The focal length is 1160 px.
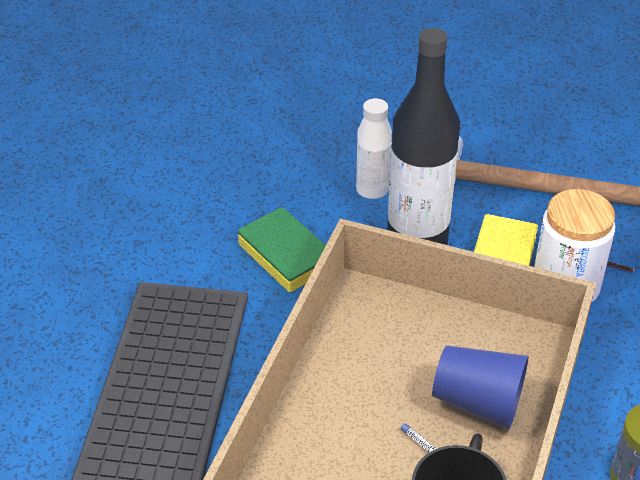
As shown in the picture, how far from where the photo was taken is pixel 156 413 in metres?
1.222

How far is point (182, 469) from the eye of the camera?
117.5 cm

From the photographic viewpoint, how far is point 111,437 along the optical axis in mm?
1204

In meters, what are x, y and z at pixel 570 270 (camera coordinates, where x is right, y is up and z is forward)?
(0.282, -0.034, 1.304)

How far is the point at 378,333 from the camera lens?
1.321m

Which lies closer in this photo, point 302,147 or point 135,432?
point 135,432

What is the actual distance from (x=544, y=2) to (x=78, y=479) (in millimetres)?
1076

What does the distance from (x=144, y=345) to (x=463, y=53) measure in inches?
28.05

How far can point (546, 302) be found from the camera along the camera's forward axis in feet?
4.310

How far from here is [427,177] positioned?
1313 millimetres

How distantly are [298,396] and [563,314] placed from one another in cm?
31.8

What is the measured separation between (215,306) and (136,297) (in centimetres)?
9.5

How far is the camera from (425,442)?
120.2 centimetres

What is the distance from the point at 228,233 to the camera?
4.736 feet

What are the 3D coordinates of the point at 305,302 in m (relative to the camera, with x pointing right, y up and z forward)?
(-0.016, -0.068, 1.263)

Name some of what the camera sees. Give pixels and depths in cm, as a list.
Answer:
- bottle [424,149]: 128.5 cm
- keyboard [164,386]: 124.8 cm

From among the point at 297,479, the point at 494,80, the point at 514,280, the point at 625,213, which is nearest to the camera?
the point at 297,479

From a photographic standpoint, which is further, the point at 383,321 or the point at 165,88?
the point at 165,88
